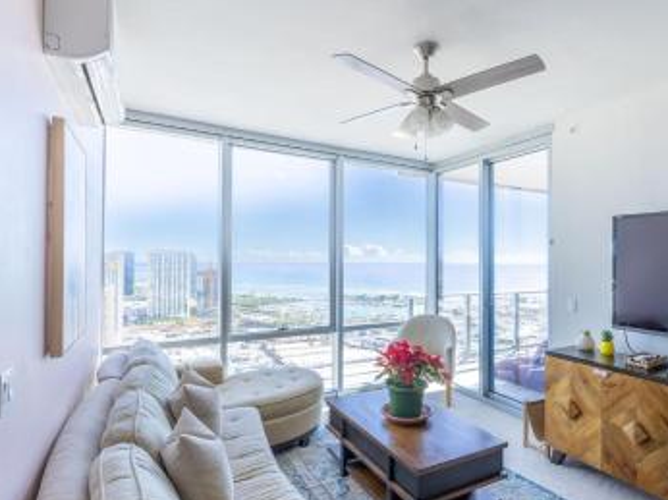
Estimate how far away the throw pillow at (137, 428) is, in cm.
168.6
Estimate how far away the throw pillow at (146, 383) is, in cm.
230.3
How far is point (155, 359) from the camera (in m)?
2.742
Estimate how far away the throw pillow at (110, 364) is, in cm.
263.5
